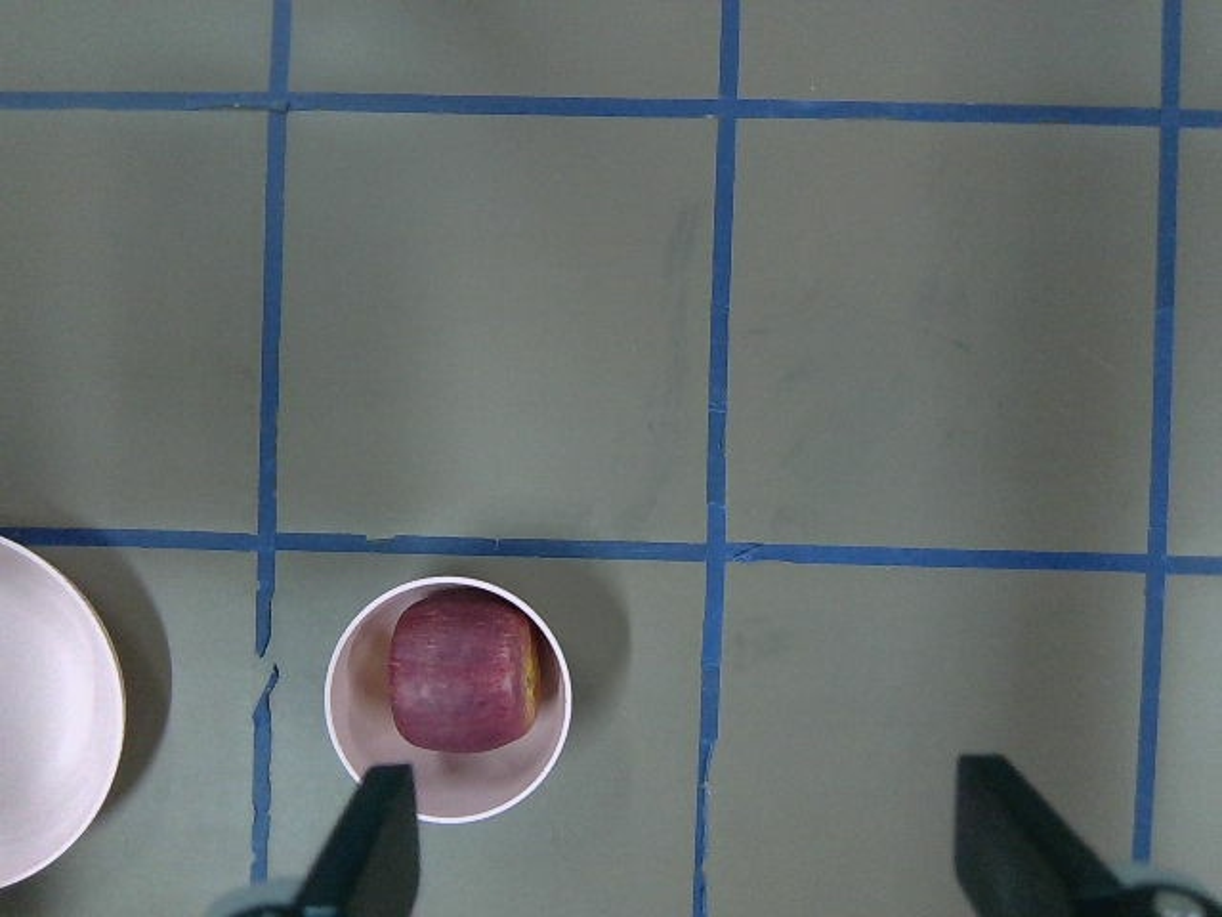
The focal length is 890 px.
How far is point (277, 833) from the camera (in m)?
0.488
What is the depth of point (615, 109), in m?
0.472
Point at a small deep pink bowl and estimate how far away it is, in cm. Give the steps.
Pixel: (461, 788)
Edges: (343, 632), (556, 760)
Size in the image = sqrt((556 - 343)^2 + (760 - 632)^2) = 249 px
Real size ≈ 12.1 cm
Distance from the camera = focal length * real size / size in the image = 890 * 12.1 / 249 = 43.2 cm
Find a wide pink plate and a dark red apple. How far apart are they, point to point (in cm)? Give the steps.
Wide pink plate: pixel (62, 682), depth ≈ 48.1 cm
Dark red apple: pixel (464, 658), depth ≈ 41.2 cm
Difference across the image ≈ 23.3 cm
Depth difference = 48.1 - 41.2 = 6.9 cm
Straight-line distance = sqrt(difference across the image^2 + depth difference^2) = sqrt(23.3^2 + 6.9^2) = 24.3 cm
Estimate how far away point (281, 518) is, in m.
0.482
